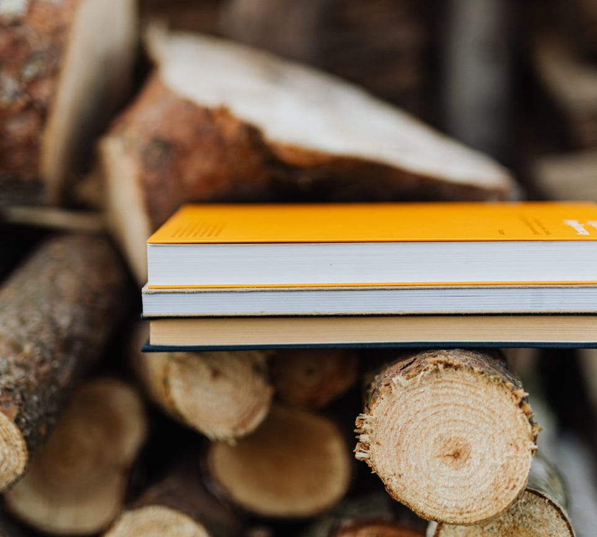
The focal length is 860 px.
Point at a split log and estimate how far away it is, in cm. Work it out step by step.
Location: (269, 142)
Endpoints: (108, 133), (505, 170)
Apparent span = √((505 − 108)² + (170 − 133)²) = 399 px
Actual span ≈ 25.3 cm
Depth = focal length × actual span / apparent span = 860 × 25.3 / 399 = 54.5 cm
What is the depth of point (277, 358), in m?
0.508
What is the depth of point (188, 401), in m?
0.473
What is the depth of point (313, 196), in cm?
55.7
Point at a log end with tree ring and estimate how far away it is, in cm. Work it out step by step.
Location: (449, 435)
Endpoints: (381, 375), (516, 496)
Apparent span = √((516 − 381)² + (496 − 375)²) = 181 px
Actual span ≈ 8.5 cm
Depth = focal length × actual span / apparent span = 860 × 8.5 / 181 = 40.4 cm
